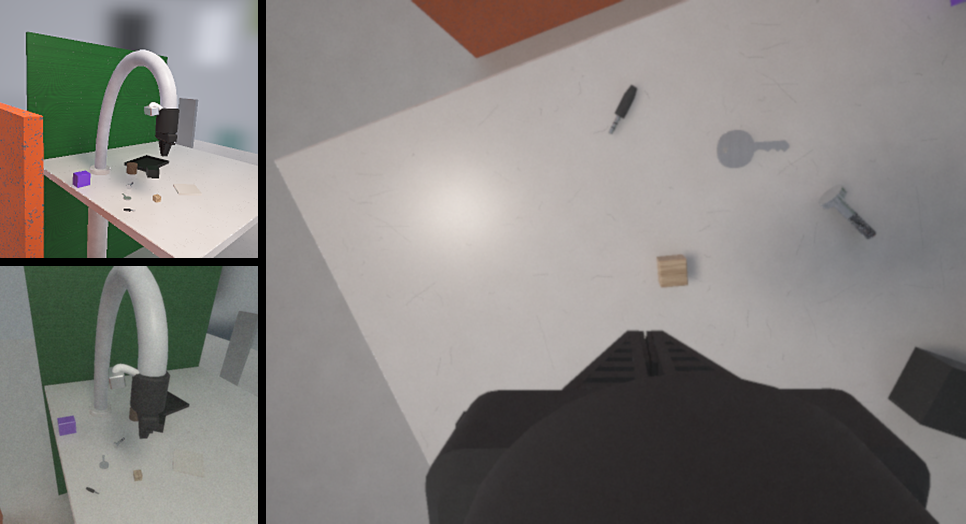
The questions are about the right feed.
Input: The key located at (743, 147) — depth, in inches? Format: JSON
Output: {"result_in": 11.1}
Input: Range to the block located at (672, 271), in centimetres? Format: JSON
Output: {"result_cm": 28.3}
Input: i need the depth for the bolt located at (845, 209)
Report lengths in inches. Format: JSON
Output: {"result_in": 11.0}
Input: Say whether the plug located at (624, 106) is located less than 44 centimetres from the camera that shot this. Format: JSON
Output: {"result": true}
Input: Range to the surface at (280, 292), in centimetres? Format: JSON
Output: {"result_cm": 116.4}
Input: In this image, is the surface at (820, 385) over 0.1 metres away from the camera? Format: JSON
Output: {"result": true}
